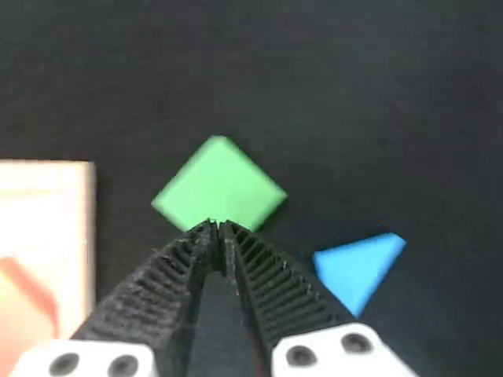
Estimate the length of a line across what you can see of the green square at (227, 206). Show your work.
True size ≈ 3.6 cm
Endpoints: (183, 166), (253, 230)
Size in pixels = sqrt((253 - 183)^2 + (230 - 166)^2) = 95 px
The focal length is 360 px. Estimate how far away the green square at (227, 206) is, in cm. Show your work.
Depth = focal length * true size / size in pixels = 360 * 3.6 / 95 = 13.6 cm
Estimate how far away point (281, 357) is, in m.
0.07
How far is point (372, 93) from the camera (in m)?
0.15
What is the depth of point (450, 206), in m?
0.15
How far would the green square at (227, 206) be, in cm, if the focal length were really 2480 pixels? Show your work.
Depth = focal length * true size / size in pixels = 2480 * 3.6 / 95 = 94.0 cm
